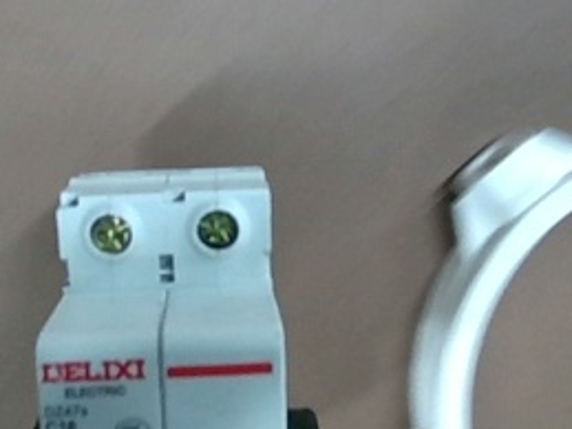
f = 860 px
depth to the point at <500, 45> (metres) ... 0.204
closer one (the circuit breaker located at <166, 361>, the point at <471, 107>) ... circuit breaker located at <166, 361>
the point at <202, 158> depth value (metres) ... 0.200
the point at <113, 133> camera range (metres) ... 0.196
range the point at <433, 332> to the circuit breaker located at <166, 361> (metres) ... 0.096
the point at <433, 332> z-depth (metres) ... 0.204
